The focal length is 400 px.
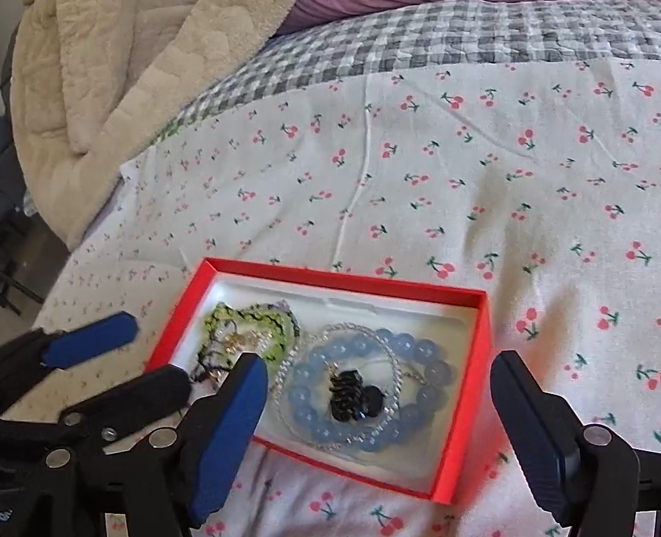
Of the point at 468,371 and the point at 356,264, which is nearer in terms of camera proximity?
the point at 468,371

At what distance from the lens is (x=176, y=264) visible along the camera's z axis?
349mm

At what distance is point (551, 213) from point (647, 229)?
62mm

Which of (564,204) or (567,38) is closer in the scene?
(564,204)

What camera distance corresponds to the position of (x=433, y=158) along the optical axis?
29.1 cm

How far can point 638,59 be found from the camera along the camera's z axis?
0.22 meters

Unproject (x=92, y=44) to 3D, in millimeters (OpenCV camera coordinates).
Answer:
(-460, -404, 551)

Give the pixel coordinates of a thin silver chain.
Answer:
(339, 330)

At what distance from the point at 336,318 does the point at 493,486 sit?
0.12m

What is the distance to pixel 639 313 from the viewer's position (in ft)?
0.52

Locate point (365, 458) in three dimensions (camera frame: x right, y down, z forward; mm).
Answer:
(13, 82, 157)

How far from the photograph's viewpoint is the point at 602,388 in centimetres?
15.1

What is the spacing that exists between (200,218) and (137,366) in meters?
0.15

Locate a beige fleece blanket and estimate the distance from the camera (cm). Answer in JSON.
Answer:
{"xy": [174, 17], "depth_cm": 65.0}

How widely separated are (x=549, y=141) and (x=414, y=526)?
0.879 feet

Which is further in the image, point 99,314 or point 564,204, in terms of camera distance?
point 99,314

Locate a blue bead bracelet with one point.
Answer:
(371, 381)

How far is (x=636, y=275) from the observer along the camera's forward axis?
16.6cm

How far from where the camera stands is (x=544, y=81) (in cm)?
25.0

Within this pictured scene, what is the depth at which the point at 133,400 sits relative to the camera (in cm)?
12.1
